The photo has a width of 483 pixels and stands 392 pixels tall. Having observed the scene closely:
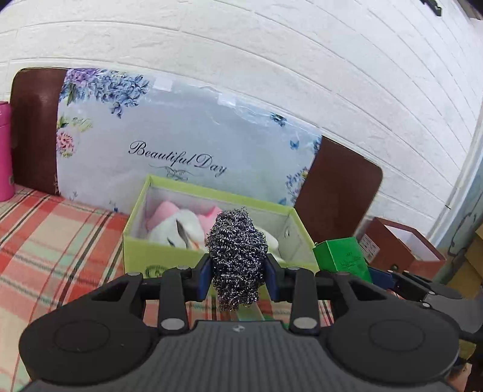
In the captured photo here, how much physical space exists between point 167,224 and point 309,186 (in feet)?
0.931

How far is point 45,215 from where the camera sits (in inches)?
11.61

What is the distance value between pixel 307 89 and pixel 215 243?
35.5 cm

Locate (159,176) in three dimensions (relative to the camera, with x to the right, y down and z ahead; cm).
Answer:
(-13.9, -4.9, 38.0)

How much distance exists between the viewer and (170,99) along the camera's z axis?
1.045 ft

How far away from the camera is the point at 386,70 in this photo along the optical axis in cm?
34.9

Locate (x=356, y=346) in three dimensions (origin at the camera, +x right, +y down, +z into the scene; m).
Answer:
(0.032, 0.038, 0.045)

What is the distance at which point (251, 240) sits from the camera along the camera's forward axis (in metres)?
0.141

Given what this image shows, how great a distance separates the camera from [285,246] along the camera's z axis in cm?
43.0

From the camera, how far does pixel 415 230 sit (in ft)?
2.007

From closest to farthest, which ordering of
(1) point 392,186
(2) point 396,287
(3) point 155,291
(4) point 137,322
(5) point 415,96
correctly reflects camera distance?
1. (4) point 137,322
2. (3) point 155,291
3. (2) point 396,287
4. (5) point 415,96
5. (1) point 392,186

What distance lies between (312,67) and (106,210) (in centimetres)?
47.5

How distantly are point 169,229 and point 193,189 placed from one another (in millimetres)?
97

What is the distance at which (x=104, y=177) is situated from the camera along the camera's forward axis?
36.1cm

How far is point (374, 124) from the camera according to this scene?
0.413m

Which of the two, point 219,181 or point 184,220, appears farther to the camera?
point 219,181

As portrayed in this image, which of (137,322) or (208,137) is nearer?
(137,322)
